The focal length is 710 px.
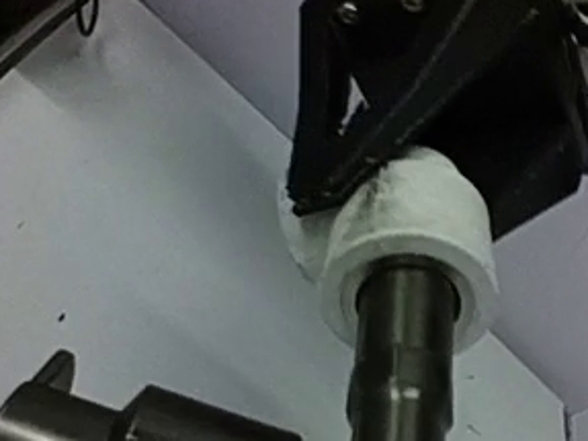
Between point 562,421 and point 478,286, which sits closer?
point 478,286

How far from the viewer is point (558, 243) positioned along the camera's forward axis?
69.6 centimetres

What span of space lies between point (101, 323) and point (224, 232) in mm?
147

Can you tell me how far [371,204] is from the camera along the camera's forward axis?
5.84 inches

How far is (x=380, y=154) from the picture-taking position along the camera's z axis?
15.9cm

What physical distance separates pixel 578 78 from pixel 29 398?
179 mm

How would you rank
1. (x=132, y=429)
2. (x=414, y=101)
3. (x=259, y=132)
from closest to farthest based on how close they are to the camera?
(x=132, y=429) → (x=414, y=101) → (x=259, y=132)

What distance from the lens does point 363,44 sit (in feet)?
0.64

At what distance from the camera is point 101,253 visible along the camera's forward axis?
444 millimetres

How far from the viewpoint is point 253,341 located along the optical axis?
1.635 ft

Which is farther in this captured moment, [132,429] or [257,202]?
[257,202]

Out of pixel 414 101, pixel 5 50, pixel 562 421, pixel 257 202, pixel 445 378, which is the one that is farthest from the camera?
pixel 562 421

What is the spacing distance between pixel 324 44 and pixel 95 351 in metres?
0.27

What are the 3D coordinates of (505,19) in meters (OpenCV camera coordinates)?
(0.052, -0.053, 0.171)

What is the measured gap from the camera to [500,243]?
0.71 meters

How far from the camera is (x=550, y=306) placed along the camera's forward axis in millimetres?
747

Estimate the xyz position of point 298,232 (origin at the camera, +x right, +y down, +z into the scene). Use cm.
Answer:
(0.1, 0.3, 16.6)

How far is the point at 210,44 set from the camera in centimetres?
65.3

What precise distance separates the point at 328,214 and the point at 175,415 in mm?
72

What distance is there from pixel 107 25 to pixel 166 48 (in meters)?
0.06

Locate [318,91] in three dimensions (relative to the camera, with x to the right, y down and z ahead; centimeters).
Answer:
(0.6, -3.4, 18.4)

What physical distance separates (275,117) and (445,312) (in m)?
0.57

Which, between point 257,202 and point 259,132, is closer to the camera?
point 257,202
